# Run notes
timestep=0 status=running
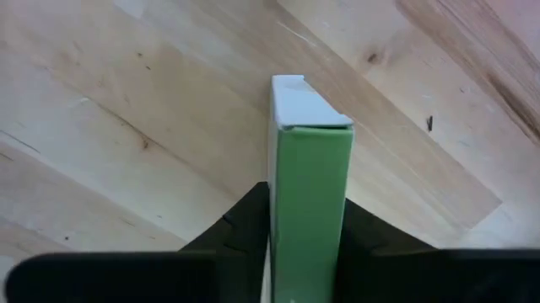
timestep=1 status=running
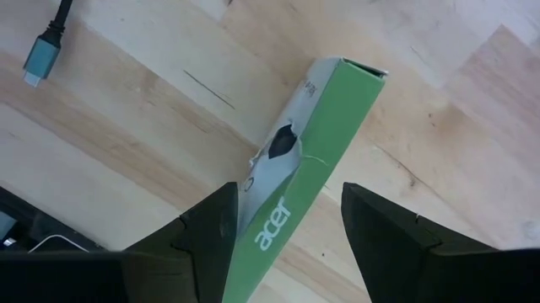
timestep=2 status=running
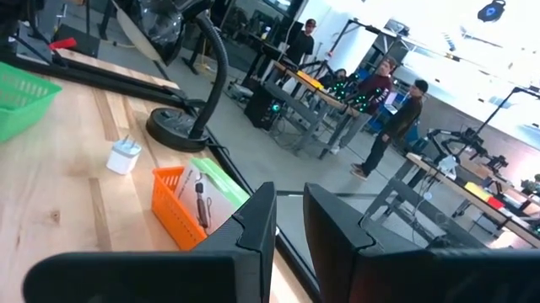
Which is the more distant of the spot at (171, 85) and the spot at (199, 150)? the spot at (171, 85)
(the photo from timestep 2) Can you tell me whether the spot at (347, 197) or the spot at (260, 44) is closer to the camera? the spot at (347, 197)
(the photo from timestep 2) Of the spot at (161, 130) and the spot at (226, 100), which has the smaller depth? the spot at (161, 130)
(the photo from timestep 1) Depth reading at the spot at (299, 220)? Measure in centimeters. 9.2 cm
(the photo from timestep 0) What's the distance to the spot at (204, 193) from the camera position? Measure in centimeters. 15.3 cm
